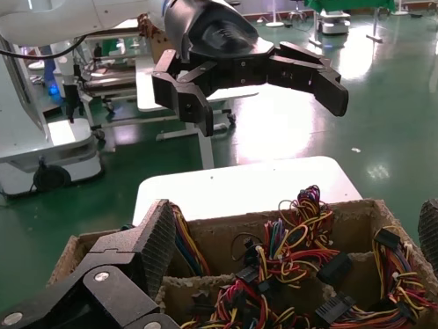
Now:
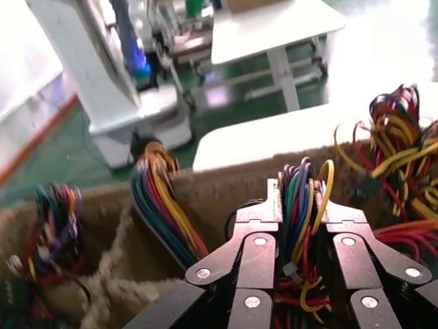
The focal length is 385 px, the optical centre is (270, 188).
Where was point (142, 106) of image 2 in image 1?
[50, 134]
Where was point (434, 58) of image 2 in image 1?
[324, 123]
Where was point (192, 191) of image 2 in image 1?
[198, 231]
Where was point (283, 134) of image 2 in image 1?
[213, 185]
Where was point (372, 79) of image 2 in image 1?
[274, 134]
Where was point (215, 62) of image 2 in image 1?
[141, 108]
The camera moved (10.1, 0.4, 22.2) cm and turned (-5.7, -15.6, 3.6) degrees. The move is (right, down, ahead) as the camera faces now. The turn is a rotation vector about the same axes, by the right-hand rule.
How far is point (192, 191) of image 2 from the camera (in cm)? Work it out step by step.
Match in image 1: (198, 231)
Lens distortion: small
Corrected for the turn = (198, 231) rotated by (5.7, 15.6, -3.6) degrees = (305, 193)
Parallax in x = 305 - 192 = 113 px
Pixels from centre = 305 - 270 = 35 px
Depth = (focal length * move right - pixels from centre * move ahead) / parallax = (385 * 10.1 - 35 * 22.2) / 113 = (3888.5 - 777) / 113 = 3111.5 / 113 = 27.5 cm
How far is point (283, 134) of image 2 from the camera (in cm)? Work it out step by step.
Match in image 1: (213, 185)
Lens distortion: small
Corrected for the turn = (213, 185) rotated by (5.7, 15.6, -3.6) degrees = (317, 147)
Parallax in x = 317 - 283 = 34 px
Pixels from centre = 317 - 270 = 47 px
Depth = (focal length * move right - pixels from centre * move ahead) / parallax = (385 * 10.1 - 47 * 22.2) / 34 = (3888.5 - 1043.4) / 34 = 2845.1 / 34 = 83.7 cm
